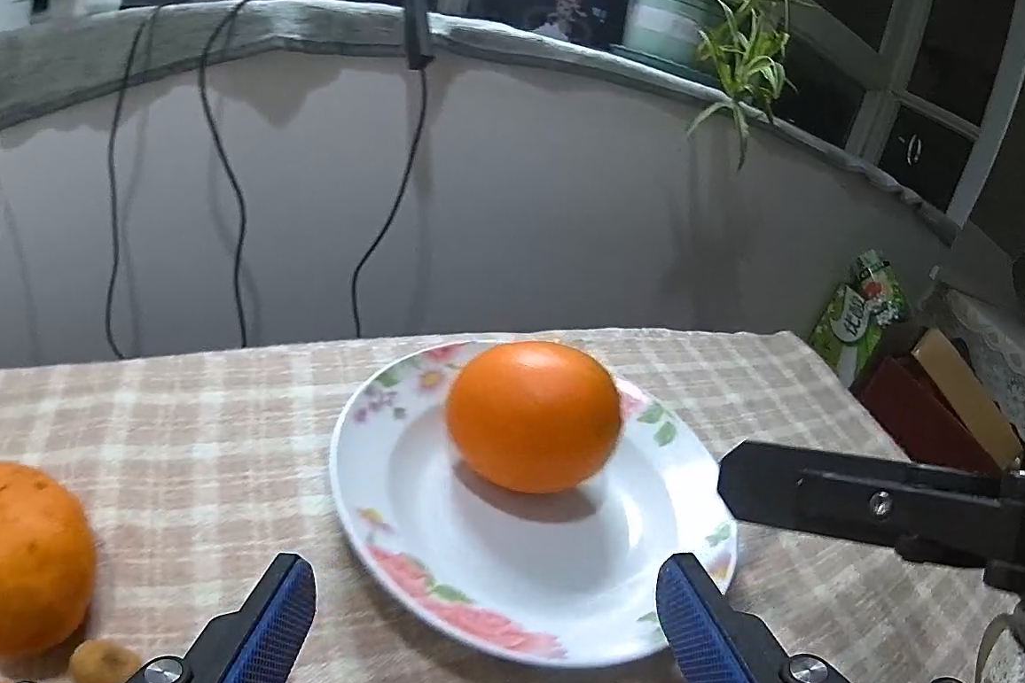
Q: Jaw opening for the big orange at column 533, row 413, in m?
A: roughly 0.072 meters
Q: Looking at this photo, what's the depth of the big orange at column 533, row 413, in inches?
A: 8.2 inches from the camera.
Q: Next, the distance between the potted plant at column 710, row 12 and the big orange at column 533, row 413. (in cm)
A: It comes to 53.0 centimeters.
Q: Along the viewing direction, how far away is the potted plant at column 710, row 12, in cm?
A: About 42.6 centimeters.
